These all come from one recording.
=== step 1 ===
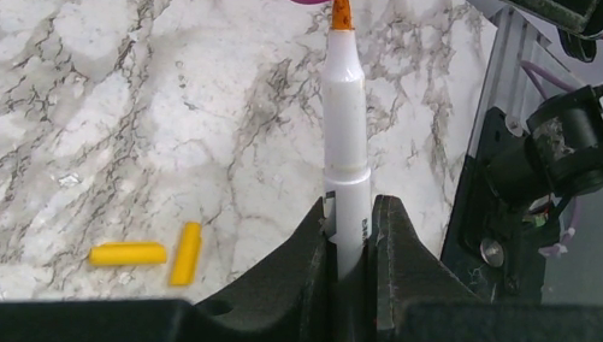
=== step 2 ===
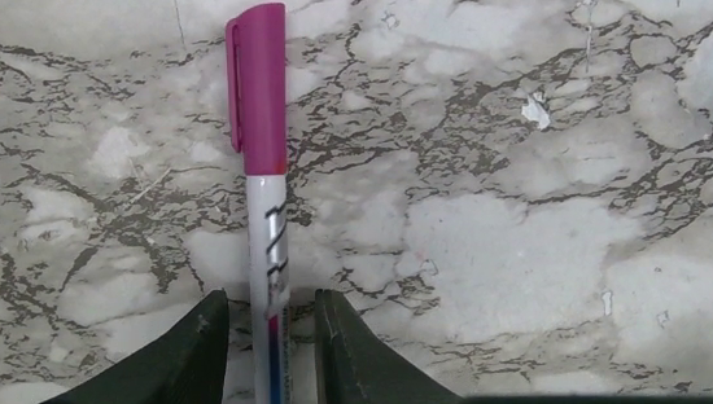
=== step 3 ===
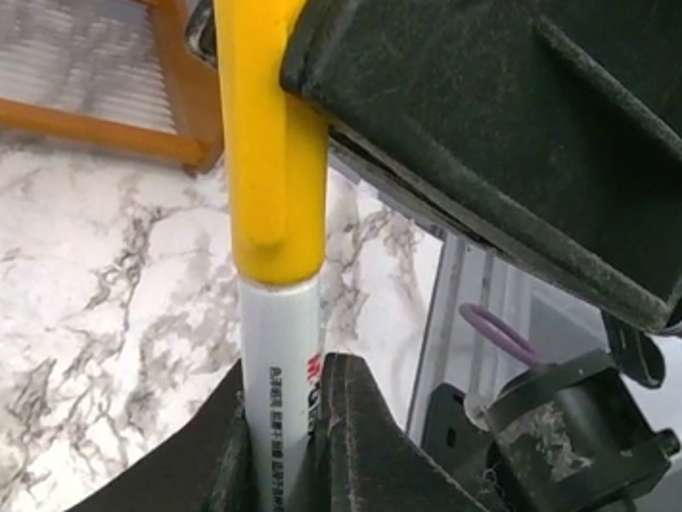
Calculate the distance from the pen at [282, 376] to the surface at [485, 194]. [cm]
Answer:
approximately 3.3 cm
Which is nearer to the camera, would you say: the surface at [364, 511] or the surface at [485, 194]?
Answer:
the surface at [364, 511]
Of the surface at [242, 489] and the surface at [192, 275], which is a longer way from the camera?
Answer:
the surface at [192, 275]
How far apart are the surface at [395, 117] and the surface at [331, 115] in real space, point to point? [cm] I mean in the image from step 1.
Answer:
approximately 42.0 cm
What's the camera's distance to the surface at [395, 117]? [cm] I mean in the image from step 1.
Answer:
approximately 50.5 cm
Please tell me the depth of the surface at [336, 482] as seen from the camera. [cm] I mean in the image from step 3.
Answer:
approximately 8.8 cm
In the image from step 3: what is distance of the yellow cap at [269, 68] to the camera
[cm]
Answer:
approximately 8.2 cm
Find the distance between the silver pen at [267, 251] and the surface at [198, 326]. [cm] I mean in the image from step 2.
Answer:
approximately 3.5 cm
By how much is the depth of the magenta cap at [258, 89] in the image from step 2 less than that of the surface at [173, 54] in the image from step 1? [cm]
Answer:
27.6 cm
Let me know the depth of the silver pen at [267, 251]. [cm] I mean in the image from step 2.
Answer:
approximately 13.9 cm
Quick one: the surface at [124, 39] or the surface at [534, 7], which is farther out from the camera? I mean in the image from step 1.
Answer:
the surface at [124, 39]
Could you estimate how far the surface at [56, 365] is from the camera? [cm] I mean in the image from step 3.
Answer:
approximately 42.3 cm
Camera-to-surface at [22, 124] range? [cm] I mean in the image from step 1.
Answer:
approximately 34.1 cm
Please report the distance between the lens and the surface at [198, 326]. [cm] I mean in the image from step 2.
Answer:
approximately 10.8 cm
